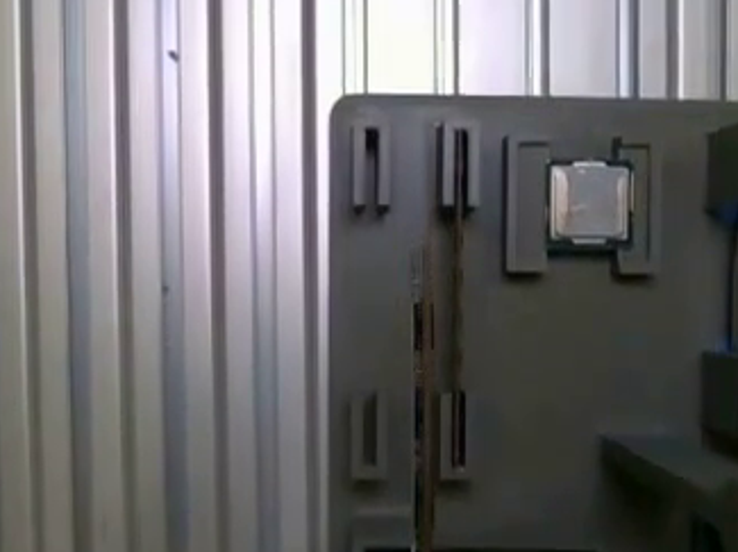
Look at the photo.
Prompt: What distance separates the grey tray seen at column 539, row 403 from the camera? Measure in millimetres. A rough figure will do. Answer in a sentence.
Response: Measured from the camera, the grey tray seen at column 539, row 403 is 379 millimetres away.

Prompt: What distance is point column 695, row 425 from the camera at? Measure in millimetres. A rough figure will do. Tell me briefly.
Response: The depth of point column 695, row 425 is 382 millimetres.

Prompt: How much distance separates the camera from point column 155, row 198? Measure in millimetres. A rough figure will do. Answer in a sentence.
Response: In this image, the depth of point column 155, row 198 is roughly 383 millimetres.

Prompt: Measure how far point column 300, row 362 and point column 693, row 260 are from each other. Measure in millimetres. A rough figure will do. Answer in a sentence.
Response: Point column 300, row 362 and point column 693, row 260 sit about 173 millimetres from each other.

Prompt: Give me the range from the camera to the worktop seen at column 87, row 357. Measure in millimetres. A rough figure will do. Answer in a sentence.
Response: The worktop seen at column 87, row 357 appears at a camera distance of 379 millimetres.

Prompt: Can you tell how far point column 300, row 362 is from the camera? Measure in millimetres. A rough figure will do. Tell me briefly.
Response: The scene depth at point column 300, row 362 is 383 millimetres.

Prompt: Along the viewing direction, how far away is point column 289, row 325? Measure in millimetres. A rough figure will do. Answer in a sentence.
Response: Seen from the camera, point column 289, row 325 lies at a depth of 384 millimetres.

Prompt: In this picture, how far from the camera is point column 294, row 146? Measure in millimetres. A rough figure will do. Answer in a sentence.
Response: Relative to the camera, point column 294, row 146 sits at a depth of 386 millimetres.

